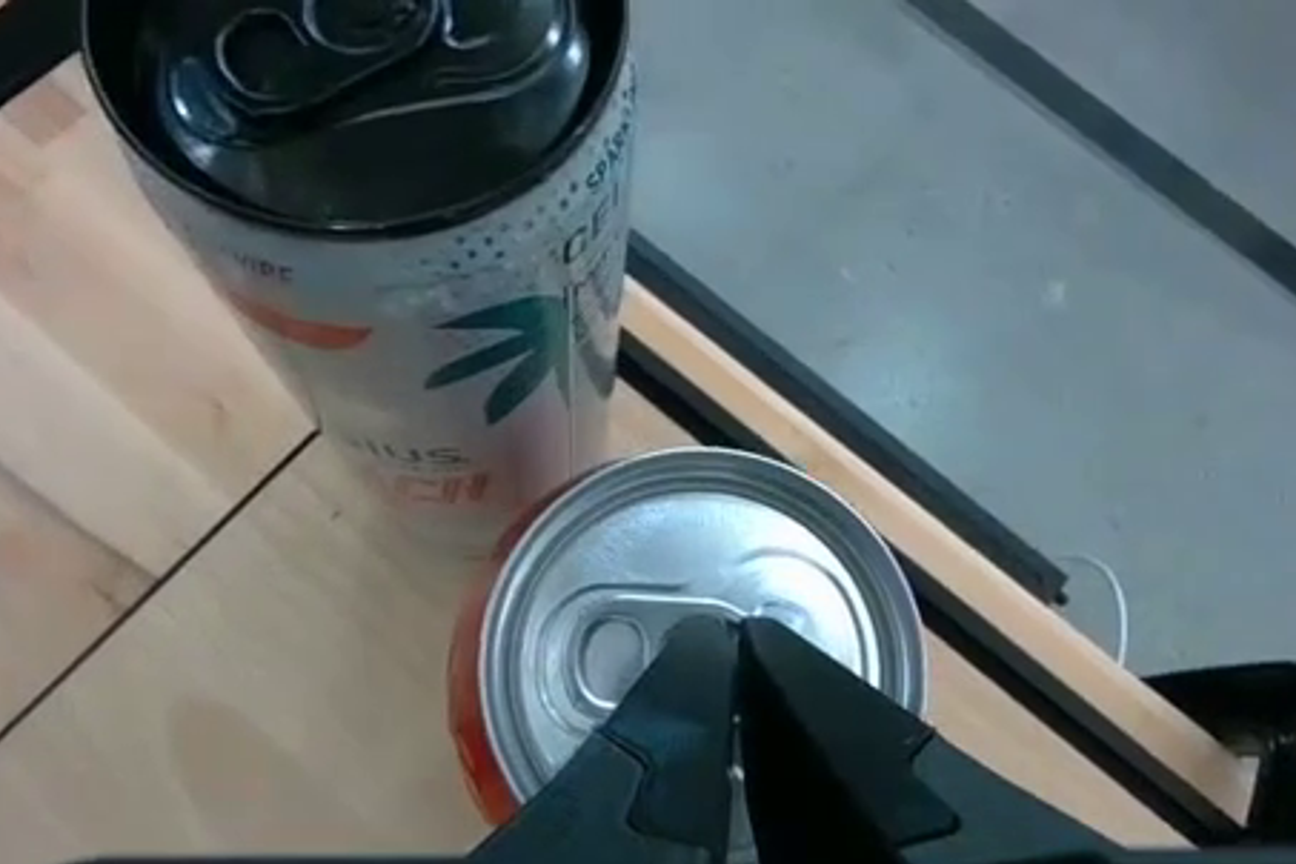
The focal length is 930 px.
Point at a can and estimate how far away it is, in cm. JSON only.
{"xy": [699, 530], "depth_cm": 11.7}
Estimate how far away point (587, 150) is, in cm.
9.4
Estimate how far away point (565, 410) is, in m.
0.143
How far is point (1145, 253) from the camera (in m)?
1.305
